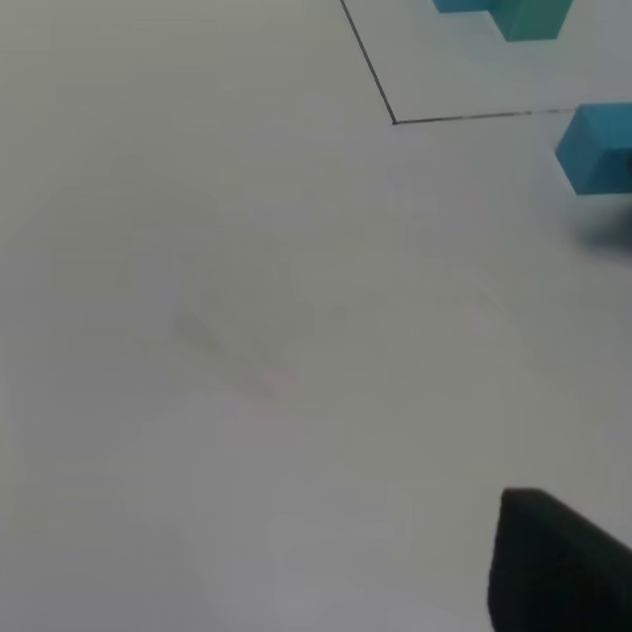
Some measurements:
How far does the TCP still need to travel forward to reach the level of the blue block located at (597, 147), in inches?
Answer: Still 15.2 in.
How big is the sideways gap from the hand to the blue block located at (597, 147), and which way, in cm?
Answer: My estimate is 22.3 cm right.
